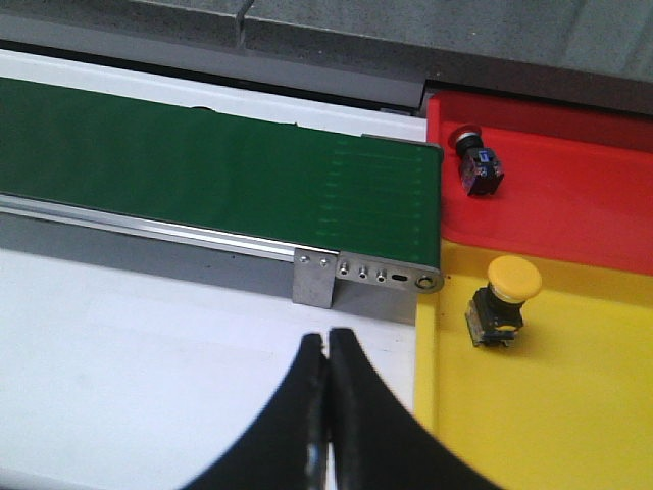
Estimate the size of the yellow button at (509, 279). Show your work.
Actual span: about 3.7 cm
Endpoints: (492, 286), (537, 268)
Span in the image = sqrt((537 - 492)^2 + (286 - 268)^2) = 48 px
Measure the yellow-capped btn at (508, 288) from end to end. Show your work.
Actual span: about 7.6 cm
Endpoints: (481, 344), (523, 259)
Span in the image = sqrt((523 - 481)^2 + (344 - 259)^2) = 95 px
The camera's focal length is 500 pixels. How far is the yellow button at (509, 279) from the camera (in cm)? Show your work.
Depth = focal length * actual span / span in the image = 500 * 3.7 / 48 = 38.5 cm
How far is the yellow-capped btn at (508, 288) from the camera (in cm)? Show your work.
Depth = focal length * actual span / span in the image = 500 * 7.6 / 95 = 40.0 cm
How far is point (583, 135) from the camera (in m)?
0.602
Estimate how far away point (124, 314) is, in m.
0.409
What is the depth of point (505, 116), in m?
0.606
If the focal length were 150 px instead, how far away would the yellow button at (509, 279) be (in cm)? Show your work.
Depth = focal length * actual span / span in the image = 150 * 3.7 / 48 = 11.6 cm
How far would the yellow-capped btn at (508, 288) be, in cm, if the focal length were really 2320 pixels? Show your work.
Depth = focal length * actual span / span in the image = 2320 * 7.6 / 95 = 185.6 cm
